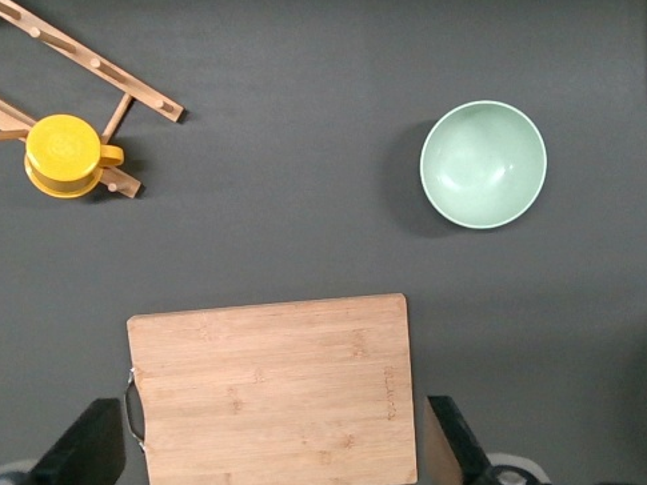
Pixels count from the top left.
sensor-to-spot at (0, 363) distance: 623 mm
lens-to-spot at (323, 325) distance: 612 mm
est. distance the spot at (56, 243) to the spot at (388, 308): 402 mm
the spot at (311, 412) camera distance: 627 mm
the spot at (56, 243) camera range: 605 mm
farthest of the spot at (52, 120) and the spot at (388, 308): the spot at (388, 308)
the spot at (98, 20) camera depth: 573 mm
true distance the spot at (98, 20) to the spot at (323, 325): 436 mm
